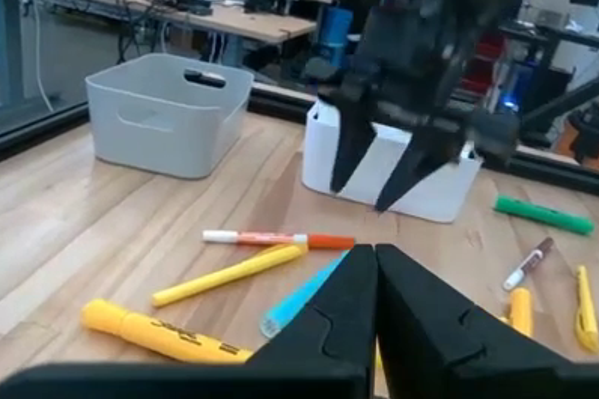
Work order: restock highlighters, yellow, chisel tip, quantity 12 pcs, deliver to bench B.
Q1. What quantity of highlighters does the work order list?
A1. 12 pcs

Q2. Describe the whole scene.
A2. Several markers and highlighters in yellow, orange, blue, green and brown lie scattered on a light wooden tabletop. Behind them stand a grey bin and a white bin, with dark gripper fingers reaching in from the top and from the bottom. The background looks like a workspace with desks and equipment.

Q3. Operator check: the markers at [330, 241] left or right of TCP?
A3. left

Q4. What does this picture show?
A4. It shows a robot workspace with colorful markers spread over a wooden table, two plastic bins behind them, and black gripper fingers in view.

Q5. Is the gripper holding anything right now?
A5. No, the gripper in the foreground does not appear to be holding anything.

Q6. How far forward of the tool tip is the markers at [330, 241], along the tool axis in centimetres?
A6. 30.2 cm

